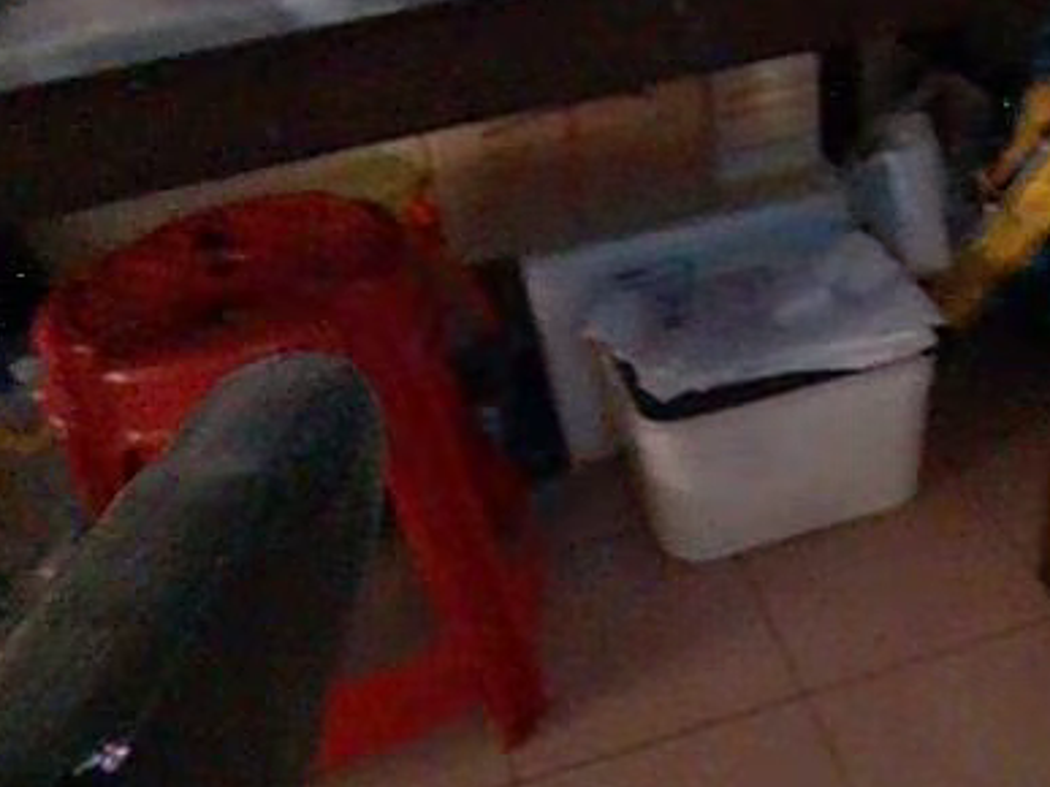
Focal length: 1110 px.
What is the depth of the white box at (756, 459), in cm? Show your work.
True size ≈ 30.1 cm
Endpoints: (636, 464), (921, 454)
Size in pixels = sqrt((921 - 636)^2 + (464 - 454)^2) = 285 px
Distance = focal length * true size / size in pixels = 1110 * 30.1 / 285 = 117.2 cm
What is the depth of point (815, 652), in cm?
107.8
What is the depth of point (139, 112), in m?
0.588
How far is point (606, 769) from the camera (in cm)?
100.3
